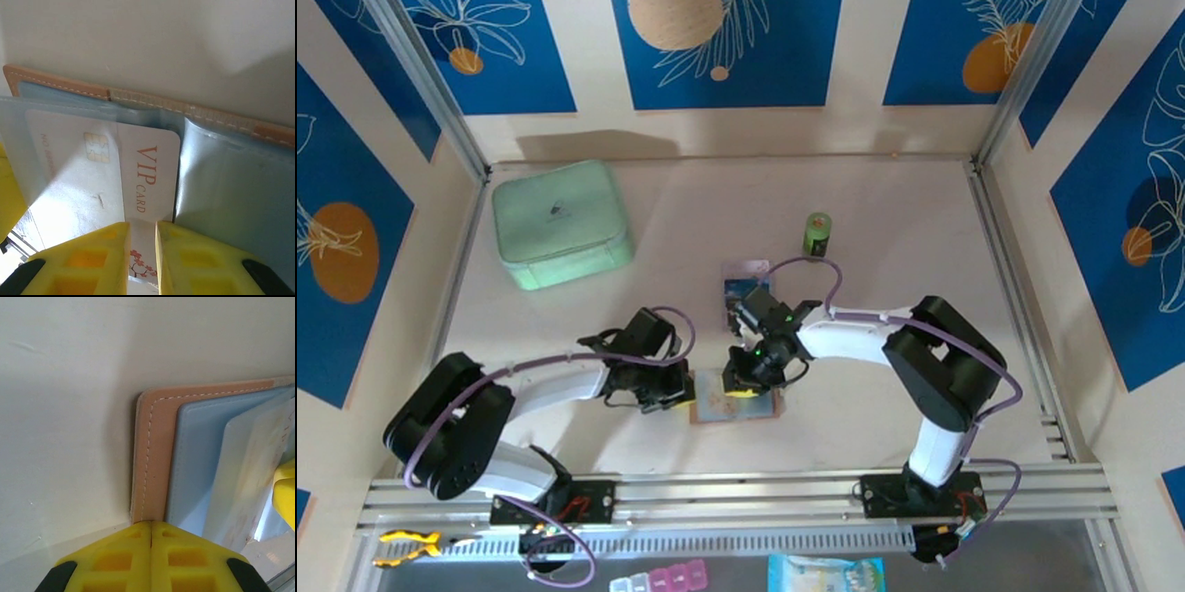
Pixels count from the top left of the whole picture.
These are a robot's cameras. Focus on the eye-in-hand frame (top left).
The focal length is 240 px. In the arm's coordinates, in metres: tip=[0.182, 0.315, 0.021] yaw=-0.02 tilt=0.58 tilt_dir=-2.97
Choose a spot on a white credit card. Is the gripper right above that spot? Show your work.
White credit card: pixel (150, 169)
Where the gripper would land: (145, 232)
Error right in the image ≈ 0.002 m
Error up in the image ≈ 0.031 m
Image right, in the arm's axes = (cos(yaw), sin(yaw)) = (cos(-0.02), sin(-0.02)) = (1.000, -0.020)
Image up, in the arm's axes = (-sin(yaw), cos(yaw)) = (0.020, 1.000)
Move = error right × image right + error up × image up = 0.002 × (1.000, -0.020) + 0.031 × (0.020, 1.000) = (0.003, 0.031) m
New position = tip + move = (0.182, 0.315) + (0.003, 0.031) = (0.185, 0.346) m
Distance to move = √(0.003² + 0.031²) = 0.031 m
Lined up (within 0.02 m)? 0.031 ≥ 0.02, so no
